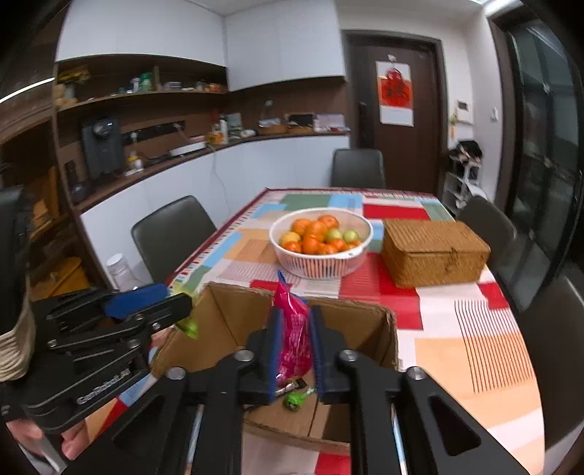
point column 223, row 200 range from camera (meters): 1.60
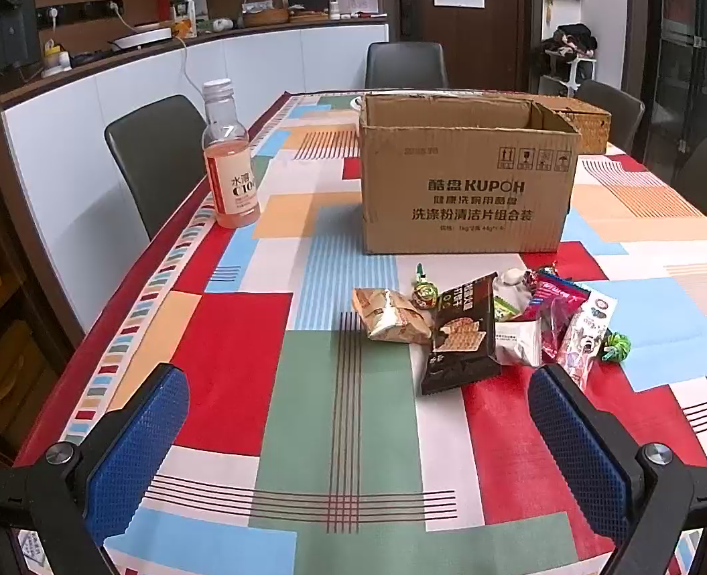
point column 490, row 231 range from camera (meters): 0.44
